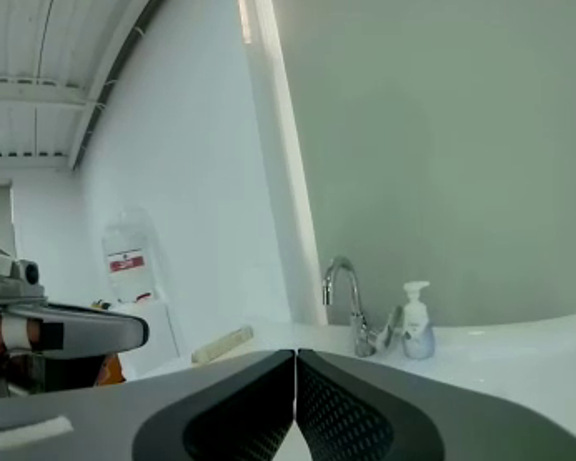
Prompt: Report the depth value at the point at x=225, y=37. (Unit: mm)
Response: The depth is 841 millimeters.

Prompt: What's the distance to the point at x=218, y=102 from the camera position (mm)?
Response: Depth: 885 millimeters.

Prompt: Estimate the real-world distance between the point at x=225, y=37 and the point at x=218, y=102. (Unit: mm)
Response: Around 278 millimeters.

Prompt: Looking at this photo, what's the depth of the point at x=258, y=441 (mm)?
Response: The point at x=258, y=441 sits about 73 millimeters away.

